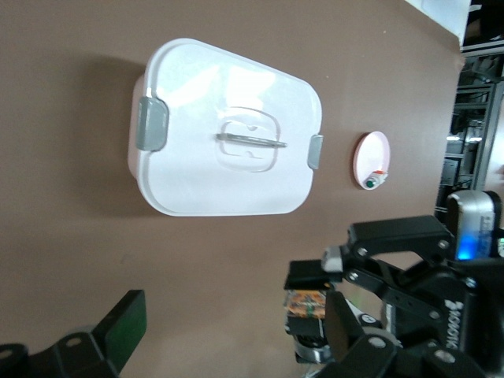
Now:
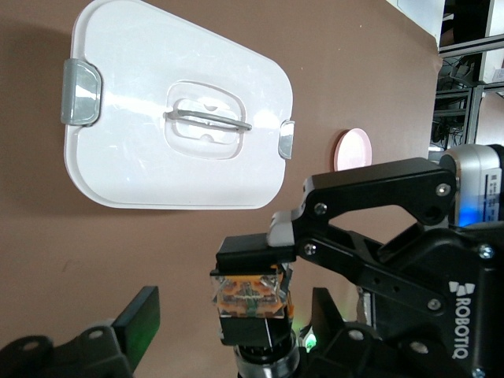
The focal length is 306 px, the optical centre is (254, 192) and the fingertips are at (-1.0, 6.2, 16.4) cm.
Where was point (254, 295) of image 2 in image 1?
[312, 303]
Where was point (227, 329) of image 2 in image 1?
[292, 324]
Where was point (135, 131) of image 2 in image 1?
[192, 153]
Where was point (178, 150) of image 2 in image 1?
[224, 166]
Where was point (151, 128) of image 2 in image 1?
[204, 149]
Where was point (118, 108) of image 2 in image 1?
[180, 134]
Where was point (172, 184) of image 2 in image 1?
[219, 195]
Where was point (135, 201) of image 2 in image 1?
[190, 211]
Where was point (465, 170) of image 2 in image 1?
[465, 212]
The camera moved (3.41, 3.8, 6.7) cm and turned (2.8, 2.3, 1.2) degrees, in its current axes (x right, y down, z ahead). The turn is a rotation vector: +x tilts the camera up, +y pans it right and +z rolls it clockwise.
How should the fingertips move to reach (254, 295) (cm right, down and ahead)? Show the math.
Same point in image 1: (312, 303)
Lens distortion: small
Corrected for the turn = (312, 303) rotated by (-2.8, -2.3, -1.2) degrees = (303, 318)
Parallax in x = 303 − 254 = 49 px
Pixels from centre = 303 − 254 = 49 px
Depth = (focal length × move right − pixels from centre × move ahead) / parallax = (306 × 3.41 − 49 × 6.7) / 49 = (1043.46 − 328.3) / 49 = 715.16 / 49 = 14.6 cm
Right of the camera = (x − centre x) × depth / focal length = (254 − 254) × 14.6 / 306 = 0.0 cm
Down from the camera = (y − centre y) × depth / focal length = (295 − 192) × 14.6 / 306 = 4.9 cm
Offset = (right, down, depth) − fingertips = (0.0, 4.9, 14.6) − (-1.0, 6.2, 16.4) = (1.0, -1.3, -1.8) cm
Between the fingers? maybe
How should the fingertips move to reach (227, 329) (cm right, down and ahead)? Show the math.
Same point in image 1: (292, 324)
Lens distortion: small
Corrected for the turn = (292, 324) rotated by (-2.8, -2.3, -1.2) degrees = (283, 341)
Parallax in x = 283 − 227 = 56 px
Pixels from centre = 283 − 254 = 29 px
Depth = (focal length × move right − pixels from centre × move ahead) / parallax = (306 × 3.41 − 29 × 6.7) / 56 = (1043.46 − 194.3) / 56 = 849.16 / 56 = 15.2 cm
Right of the camera = (x − centre x) × depth / focal length = (227 − 254) × 15.2 / 306 = -1.3 cm
Down from the camera = (y − centre y) × depth / focal length = (329 − 192) × 15.2 / 306 = 6.8 cm
Offset = (right, down, depth) − fingertips = (-1.3, 6.8, 15.2) − (-1.0, 6.2, 16.4) = (-0.3, 0.6, -1.2) cm
Between the fingers? yes
